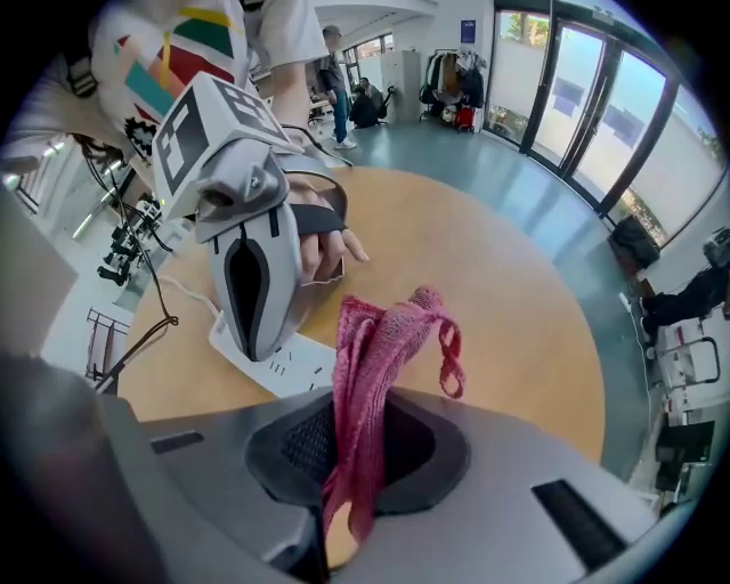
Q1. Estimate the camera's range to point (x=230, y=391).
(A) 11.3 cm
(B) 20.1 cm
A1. (B) 20.1 cm

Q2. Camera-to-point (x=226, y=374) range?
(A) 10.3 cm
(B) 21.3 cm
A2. (B) 21.3 cm

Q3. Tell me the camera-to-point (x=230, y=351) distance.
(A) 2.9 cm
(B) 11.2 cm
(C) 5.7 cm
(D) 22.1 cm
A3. (D) 22.1 cm

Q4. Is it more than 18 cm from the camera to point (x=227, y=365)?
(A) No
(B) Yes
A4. (B) Yes

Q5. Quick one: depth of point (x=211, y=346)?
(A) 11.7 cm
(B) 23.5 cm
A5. (B) 23.5 cm

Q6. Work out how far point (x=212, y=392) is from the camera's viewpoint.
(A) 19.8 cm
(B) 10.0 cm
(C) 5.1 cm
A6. (A) 19.8 cm

